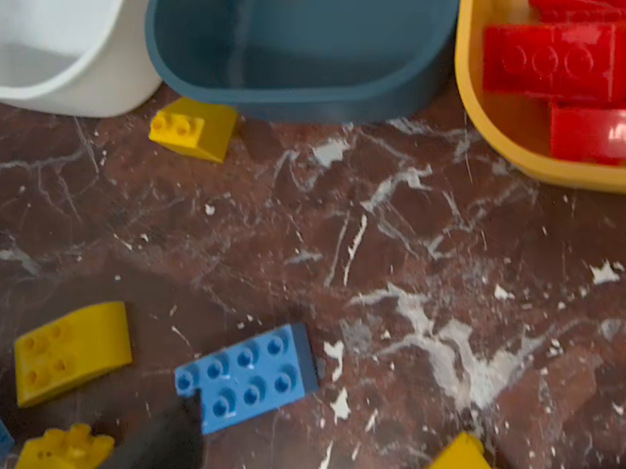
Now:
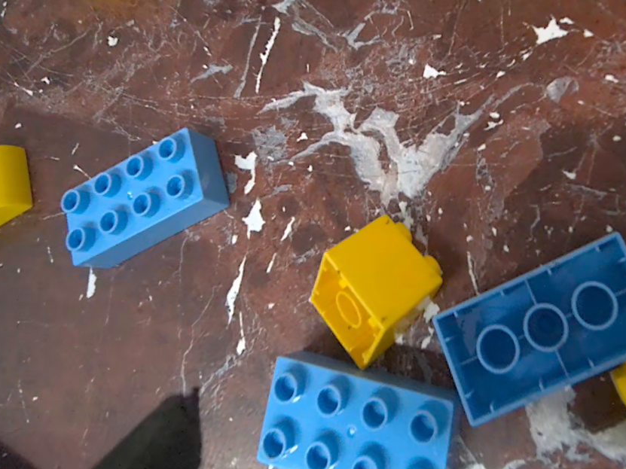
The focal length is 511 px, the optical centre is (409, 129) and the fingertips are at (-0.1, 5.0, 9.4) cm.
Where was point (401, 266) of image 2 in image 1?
out of view
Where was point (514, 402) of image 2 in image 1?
out of view
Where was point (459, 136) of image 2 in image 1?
[525, 358]
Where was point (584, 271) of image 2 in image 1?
out of view
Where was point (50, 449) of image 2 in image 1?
out of view
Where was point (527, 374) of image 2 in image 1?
out of view
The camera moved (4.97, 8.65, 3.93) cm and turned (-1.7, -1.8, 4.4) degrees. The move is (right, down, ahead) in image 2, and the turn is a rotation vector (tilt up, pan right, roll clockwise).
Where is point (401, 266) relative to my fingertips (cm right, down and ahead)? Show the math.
Same point in image 1: out of view, so can't triangulate
Depth by eye ≈ 17.6 cm
Right of the camera ≈ -0.3 cm
Down from the camera ≈ 4.4 cm
Offset = (right, down, depth) − fingertips = (-0.3, 4.4, 17.6) − (-0.1, 5.0, 9.4) = (-0.2, -0.6, 8.2) cm
Is that point where the fingertips would close? no
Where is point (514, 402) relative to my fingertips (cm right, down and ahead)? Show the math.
Same point in image 1: out of view, so can't triangulate
Depth by eye ≈ 15.2 cm
Right of the camera ≈ 3.2 cm
Down from the camera ≈ 7.6 cm
Offset = (right, down, depth) − fingertips = (3.2, 7.6, 15.2) − (-0.1, 5.0, 9.4) = (3.3, 2.6, 5.8) cm
Is that point where the fingertips would close? no
